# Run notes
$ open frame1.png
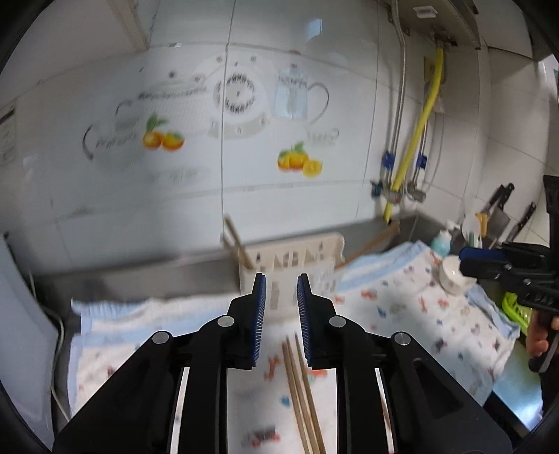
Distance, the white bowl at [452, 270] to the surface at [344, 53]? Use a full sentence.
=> The distance separating the white bowl at [452, 270] and the surface at [344, 53] is roughly 62.9 cm.
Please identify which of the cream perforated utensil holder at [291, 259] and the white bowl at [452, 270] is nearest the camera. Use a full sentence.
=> Between the cream perforated utensil holder at [291, 259] and the white bowl at [452, 270], the one that comes first in depth is the cream perforated utensil holder.
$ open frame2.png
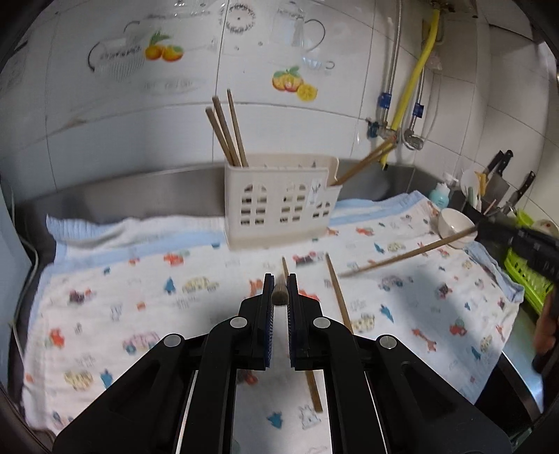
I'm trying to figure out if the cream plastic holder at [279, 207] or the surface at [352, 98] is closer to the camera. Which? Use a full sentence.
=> Between the cream plastic holder at [279, 207] and the surface at [352, 98], the one that comes first in depth is the cream plastic holder at [279, 207].
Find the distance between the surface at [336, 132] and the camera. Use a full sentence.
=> From the look of it, the surface at [336, 132] is 44.5 cm from the camera.
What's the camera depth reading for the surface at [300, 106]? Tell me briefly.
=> The surface at [300, 106] sits 37.5 cm from the camera.
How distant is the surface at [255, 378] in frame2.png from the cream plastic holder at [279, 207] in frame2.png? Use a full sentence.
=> Measured in 3D, the distance from the cream plastic holder at [279, 207] in frame2.png to the surface at [255, 378] in frame2.png is 23.7 cm.
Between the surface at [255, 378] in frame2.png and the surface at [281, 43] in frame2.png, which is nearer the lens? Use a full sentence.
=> Looking at the surface at [281, 43] in frame2.png and the surface at [255, 378] in frame2.png, the camera sits closer to the surface at [255, 378] in frame2.png.
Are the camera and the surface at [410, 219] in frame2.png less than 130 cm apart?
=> Yes.
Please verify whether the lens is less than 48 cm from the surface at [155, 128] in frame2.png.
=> Yes.
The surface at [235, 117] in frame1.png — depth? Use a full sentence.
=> In camera coordinates, the surface at [235, 117] in frame1.png has a depth of 30.2 cm.
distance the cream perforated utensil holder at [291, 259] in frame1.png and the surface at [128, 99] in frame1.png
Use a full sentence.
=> Going straight from the cream perforated utensil holder at [291, 259] in frame1.png to the surface at [128, 99] in frame1.png covers 38.8 cm.
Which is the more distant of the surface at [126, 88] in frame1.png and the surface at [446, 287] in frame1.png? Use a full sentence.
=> From the camera's viewpoint, the farther of the surface at [126, 88] in frame1.png and the surface at [446, 287] in frame1.png is the surface at [446, 287] in frame1.png.
